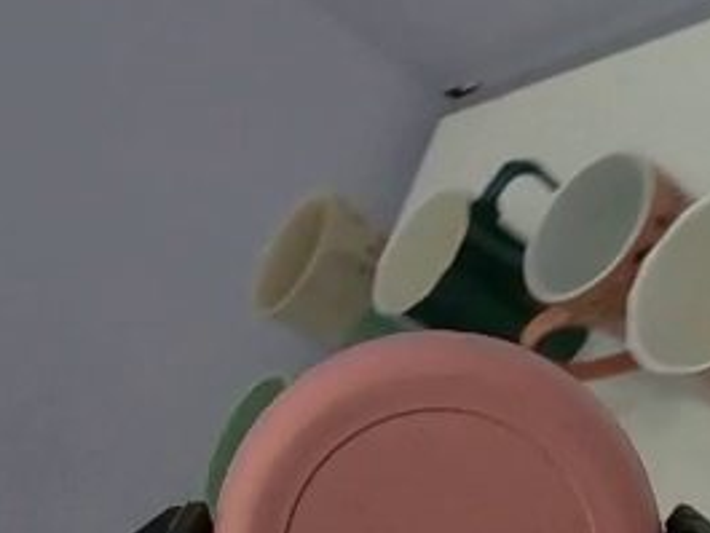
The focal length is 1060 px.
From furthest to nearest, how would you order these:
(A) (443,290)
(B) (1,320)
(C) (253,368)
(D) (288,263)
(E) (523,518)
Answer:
(C) (253,368)
(B) (1,320)
(D) (288,263)
(A) (443,290)
(E) (523,518)

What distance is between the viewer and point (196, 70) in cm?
90.4

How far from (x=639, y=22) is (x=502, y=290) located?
0.954ft

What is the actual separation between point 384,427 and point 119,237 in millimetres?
763

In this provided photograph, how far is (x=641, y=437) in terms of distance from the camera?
0.541 metres

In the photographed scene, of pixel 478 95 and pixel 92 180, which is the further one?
pixel 478 95

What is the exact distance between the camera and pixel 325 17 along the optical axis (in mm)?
965

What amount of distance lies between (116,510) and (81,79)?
339 millimetres

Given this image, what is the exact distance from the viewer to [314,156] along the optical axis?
0.951 meters

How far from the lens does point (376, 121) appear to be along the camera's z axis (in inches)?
38.70

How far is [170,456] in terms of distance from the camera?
86.4 centimetres

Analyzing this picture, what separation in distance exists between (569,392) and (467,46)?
813mm

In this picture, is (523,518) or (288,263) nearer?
(523,518)

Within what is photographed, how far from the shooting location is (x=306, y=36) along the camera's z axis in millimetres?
956

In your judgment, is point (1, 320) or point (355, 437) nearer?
point (355, 437)

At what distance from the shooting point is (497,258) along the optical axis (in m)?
0.586

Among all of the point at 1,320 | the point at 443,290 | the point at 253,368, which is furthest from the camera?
the point at 253,368

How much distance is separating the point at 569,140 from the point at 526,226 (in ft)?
0.230

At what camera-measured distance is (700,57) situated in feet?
2.203

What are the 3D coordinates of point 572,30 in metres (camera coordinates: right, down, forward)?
(0.168, -0.180, 0.822)

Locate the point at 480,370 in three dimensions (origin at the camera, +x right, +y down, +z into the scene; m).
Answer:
(0.015, 0.013, 0.126)

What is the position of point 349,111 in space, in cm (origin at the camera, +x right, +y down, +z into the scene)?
(-0.3, -13.8, 97.1)

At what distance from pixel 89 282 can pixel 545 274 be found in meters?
0.451
